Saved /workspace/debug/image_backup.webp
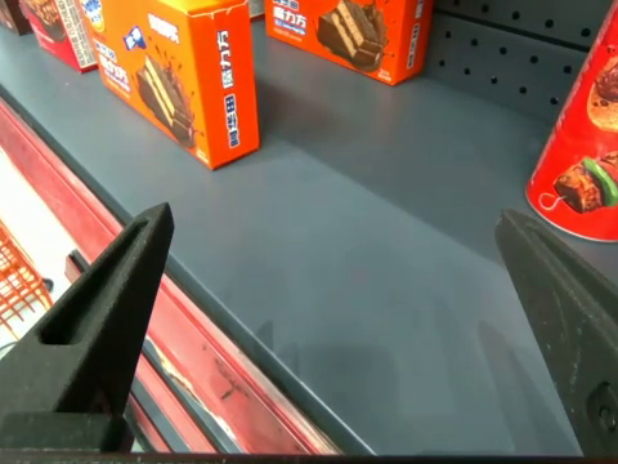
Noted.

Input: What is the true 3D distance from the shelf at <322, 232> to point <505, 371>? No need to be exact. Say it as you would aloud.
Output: one hundred eighteen millimetres
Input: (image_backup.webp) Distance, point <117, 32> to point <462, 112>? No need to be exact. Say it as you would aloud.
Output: two hundred sixty-eight millimetres
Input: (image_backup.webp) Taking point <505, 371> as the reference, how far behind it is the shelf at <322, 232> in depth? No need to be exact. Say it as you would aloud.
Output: fifty-nine millimetres
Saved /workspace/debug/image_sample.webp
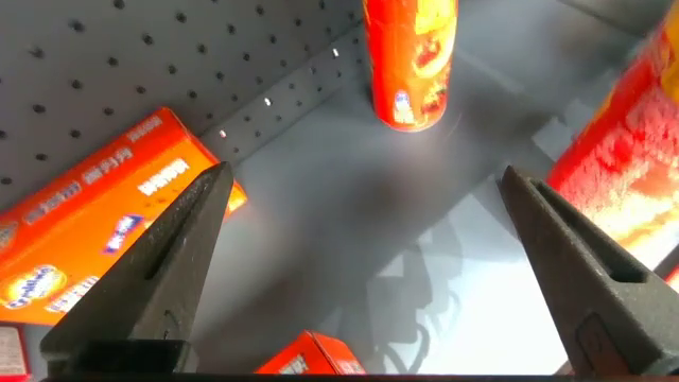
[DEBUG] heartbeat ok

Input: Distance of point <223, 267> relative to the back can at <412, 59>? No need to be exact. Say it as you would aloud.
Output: two hundred eleven millimetres
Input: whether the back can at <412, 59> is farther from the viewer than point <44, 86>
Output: yes
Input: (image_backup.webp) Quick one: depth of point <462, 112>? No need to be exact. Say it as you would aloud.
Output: three hundred thirty-four millimetres
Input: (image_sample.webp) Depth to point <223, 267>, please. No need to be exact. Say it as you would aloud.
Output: two hundred seventy-seven millimetres
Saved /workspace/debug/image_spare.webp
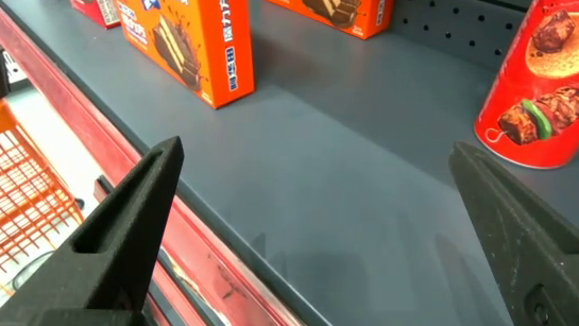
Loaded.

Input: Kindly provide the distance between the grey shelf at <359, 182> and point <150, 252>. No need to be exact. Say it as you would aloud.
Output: one hundred sixty-four millimetres
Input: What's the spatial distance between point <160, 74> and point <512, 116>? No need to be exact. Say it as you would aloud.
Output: two hundred ninety-two millimetres
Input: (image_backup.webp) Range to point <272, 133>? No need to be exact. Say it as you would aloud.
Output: three hundred sixteen millimetres
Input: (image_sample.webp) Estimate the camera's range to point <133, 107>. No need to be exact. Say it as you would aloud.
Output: two hundred seven millimetres
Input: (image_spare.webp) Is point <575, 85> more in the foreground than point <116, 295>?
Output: no
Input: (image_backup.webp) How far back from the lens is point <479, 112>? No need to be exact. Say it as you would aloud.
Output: three hundred thirty-three millimetres
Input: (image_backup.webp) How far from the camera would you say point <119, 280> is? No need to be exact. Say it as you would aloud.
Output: eighty-nine millimetres
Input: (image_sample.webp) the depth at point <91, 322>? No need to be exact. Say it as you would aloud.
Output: sixty-six millimetres
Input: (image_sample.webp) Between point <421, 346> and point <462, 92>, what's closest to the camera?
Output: point <421, 346>
